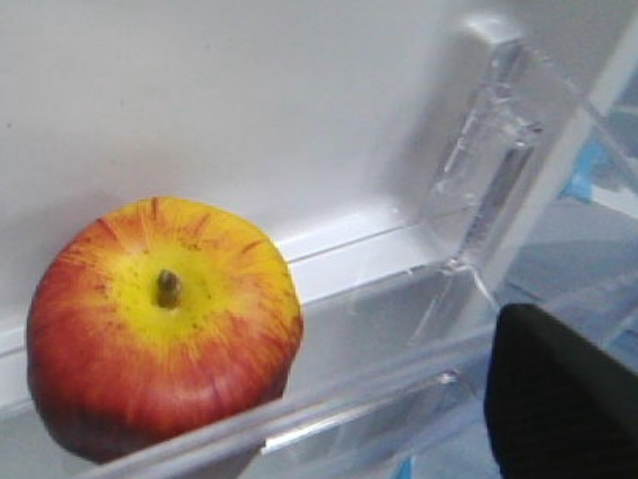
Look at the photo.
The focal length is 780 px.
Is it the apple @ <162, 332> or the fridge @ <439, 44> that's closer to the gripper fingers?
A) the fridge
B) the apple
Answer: B) the apple
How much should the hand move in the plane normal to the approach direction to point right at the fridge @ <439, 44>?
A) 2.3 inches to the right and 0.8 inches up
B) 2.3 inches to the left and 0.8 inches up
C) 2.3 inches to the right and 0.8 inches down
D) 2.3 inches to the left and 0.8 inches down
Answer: A) 2.3 inches to the right and 0.8 inches up
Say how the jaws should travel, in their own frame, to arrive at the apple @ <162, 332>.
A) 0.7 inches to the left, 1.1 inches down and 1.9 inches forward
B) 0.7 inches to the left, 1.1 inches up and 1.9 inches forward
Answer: A) 0.7 inches to the left, 1.1 inches down and 1.9 inches forward
